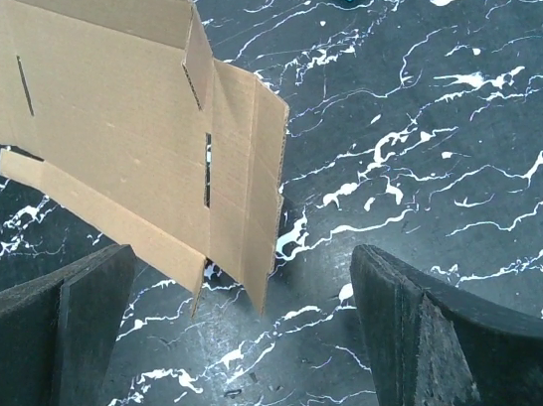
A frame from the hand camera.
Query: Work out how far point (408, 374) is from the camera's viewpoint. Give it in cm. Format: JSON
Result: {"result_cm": 9.8}
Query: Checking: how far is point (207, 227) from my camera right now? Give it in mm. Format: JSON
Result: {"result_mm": 245}
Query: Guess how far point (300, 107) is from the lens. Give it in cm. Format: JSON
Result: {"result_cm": 32.5}
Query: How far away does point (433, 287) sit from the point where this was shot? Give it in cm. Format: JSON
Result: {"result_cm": 9.7}
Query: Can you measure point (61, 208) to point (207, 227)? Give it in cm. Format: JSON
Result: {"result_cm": 17.5}
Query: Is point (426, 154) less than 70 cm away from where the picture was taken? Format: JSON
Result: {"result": true}
